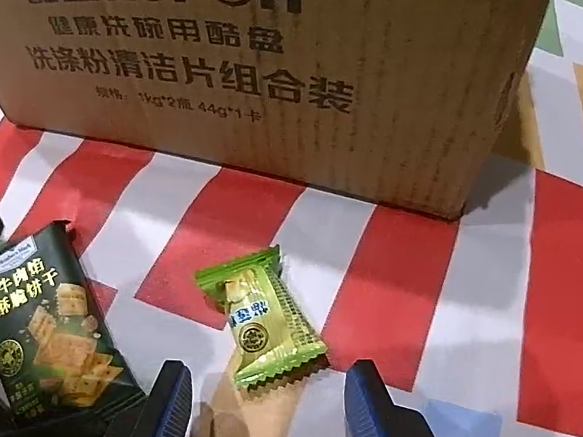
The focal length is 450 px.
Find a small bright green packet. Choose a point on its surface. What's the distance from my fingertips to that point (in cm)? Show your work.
Where the fingertips would meet: pixel (271, 375), depth: about 12.9 cm
Small bright green packet: pixel (275, 339), depth: about 13.9 cm
Forward = object depth - fingertip depth = 13.9 - 12.9 = 1.0 cm
Right of the fingertips: about 0.1 cm
Down from the fingertips: about -0.9 cm
Straight-line distance = sqrt(forward^2 + right^2 + down^2) = sqrt(1.0^2 + 0.1^2 + (-0.9)^2) = 1.3 cm
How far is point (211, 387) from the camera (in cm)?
14.4
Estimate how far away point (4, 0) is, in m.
0.129
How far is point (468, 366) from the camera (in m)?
0.140
